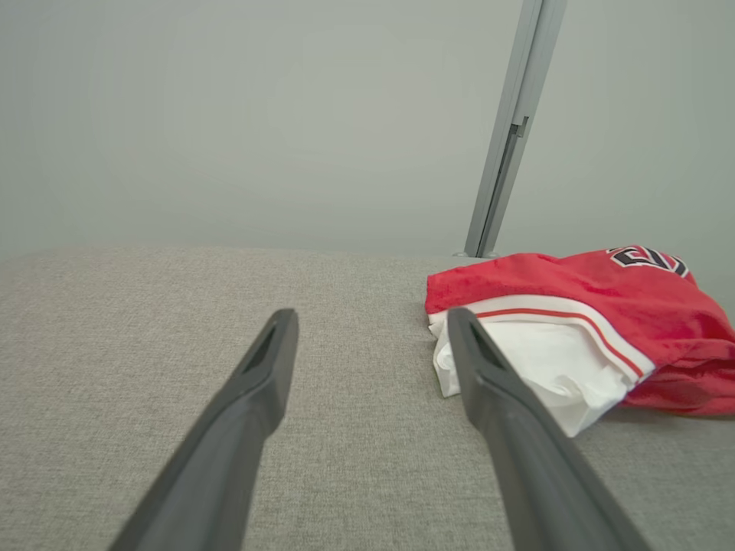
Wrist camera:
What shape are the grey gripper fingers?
Long and tapered, with rounded tips
From the camera's point of view, how much farther is the surface at x=402, y=245 than the garment at x=658, y=314? Give it in millimeters. Answer in JSON.
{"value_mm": 528}
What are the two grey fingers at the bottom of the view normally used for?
Gripping and picking up objects
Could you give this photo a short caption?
Gripper approaching a crumpled red garment
